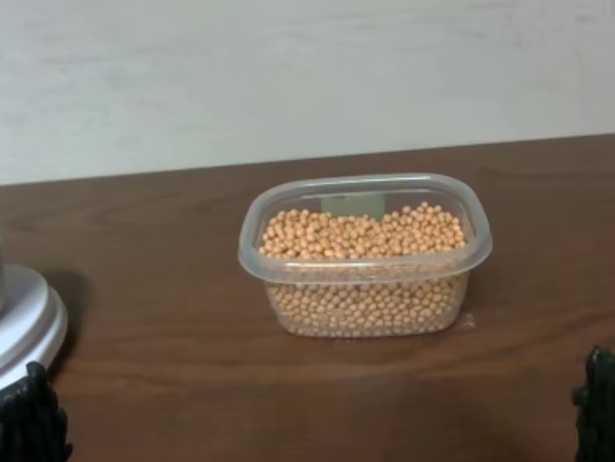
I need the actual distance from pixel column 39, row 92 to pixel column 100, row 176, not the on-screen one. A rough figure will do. Between pixel column 39, row 92 and pixel column 100, row 176, the distance is 115 mm.
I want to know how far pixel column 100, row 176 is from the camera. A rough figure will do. Measured from the camera, pixel column 100, row 176 is 643 mm away.
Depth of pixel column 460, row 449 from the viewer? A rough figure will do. Seen from the camera, pixel column 460, row 449 lies at a depth of 273 mm.
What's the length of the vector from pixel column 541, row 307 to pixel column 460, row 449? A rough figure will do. Straight-line distance, pixel column 541, row 307 to pixel column 460, row 449: 134 mm.
